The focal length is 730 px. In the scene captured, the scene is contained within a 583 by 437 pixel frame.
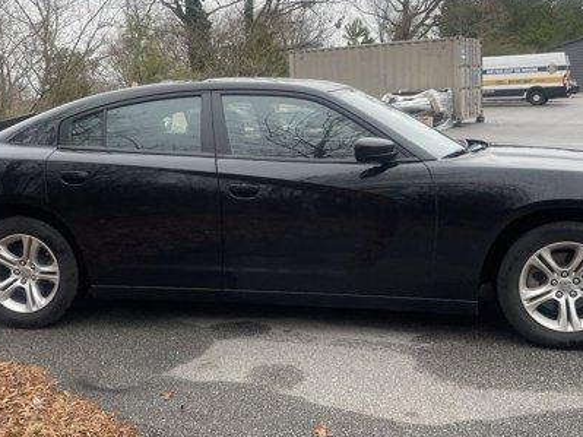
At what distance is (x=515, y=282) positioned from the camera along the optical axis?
4035mm

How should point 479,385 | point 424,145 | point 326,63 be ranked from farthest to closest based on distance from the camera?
point 326,63
point 424,145
point 479,385

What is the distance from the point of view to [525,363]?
390cm

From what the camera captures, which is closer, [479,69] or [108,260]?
[108,260]

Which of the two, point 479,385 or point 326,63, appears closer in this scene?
point 479,385

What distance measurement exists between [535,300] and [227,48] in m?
21.6

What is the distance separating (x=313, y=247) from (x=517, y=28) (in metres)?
70.0

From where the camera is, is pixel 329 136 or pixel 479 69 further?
pixel 479 69

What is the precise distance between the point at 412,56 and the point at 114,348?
1952 cm

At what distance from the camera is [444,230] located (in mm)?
4052

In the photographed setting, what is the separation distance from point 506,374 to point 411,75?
1959 cm

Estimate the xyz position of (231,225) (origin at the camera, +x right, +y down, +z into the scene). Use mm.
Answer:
(-354, 42, 4298)

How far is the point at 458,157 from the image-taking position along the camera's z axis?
4340 millimetres

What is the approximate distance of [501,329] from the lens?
442cm

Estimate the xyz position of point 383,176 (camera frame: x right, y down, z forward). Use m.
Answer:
(0.52, -0.24, 4.11)

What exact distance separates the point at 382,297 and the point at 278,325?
0.75 m

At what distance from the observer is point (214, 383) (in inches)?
149

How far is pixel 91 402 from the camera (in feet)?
11.6

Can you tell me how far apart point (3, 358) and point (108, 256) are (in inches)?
32.8

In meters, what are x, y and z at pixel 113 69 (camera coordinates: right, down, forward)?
(-4.97, -4.15, 20.00)

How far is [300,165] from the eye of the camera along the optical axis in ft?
13.8

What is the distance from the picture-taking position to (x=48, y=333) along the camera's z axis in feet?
15.0

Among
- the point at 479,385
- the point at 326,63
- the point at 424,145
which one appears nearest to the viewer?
the point at 479,385
